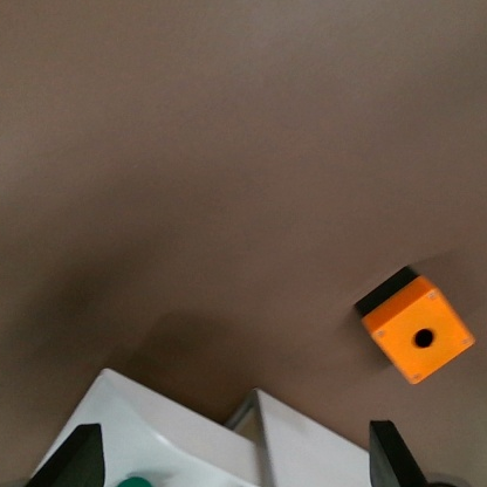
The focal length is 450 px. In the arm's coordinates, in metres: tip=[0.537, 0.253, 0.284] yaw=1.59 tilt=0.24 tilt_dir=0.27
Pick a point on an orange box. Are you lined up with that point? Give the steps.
Orange box: pixel (418, 327)
Spot straight below the gripper: (233, 225)
Offset right in the picture ≈ 0.168 m
Offset up in the picture ≈ -0.087 m
Picture right, in the arm's axes = (cos(yaw), sin(yaw)) = (cos(1.59), sin(1.59)) = (-0.019, 1.000)
Picture up, in the arm's axes = (-sin(yaw), cos(yaw)) = (-1.000, -0.019)
Move = offset right * picture right + offset up * picture up = 0.168 * (-0.019, 1.000) + (-0.087) * (-1.000, -0.019) = (0.084, 0.170) m
New position = tip + move = (0.537, 0.253) + (0.084, 0.170) = (0.621, 0.423) m
Length of the move = sqrt(0.084^2 + 0.170^2) = 0.190 m
Lined up (within 0.02 m)? 0.190 >= 0.02, so no
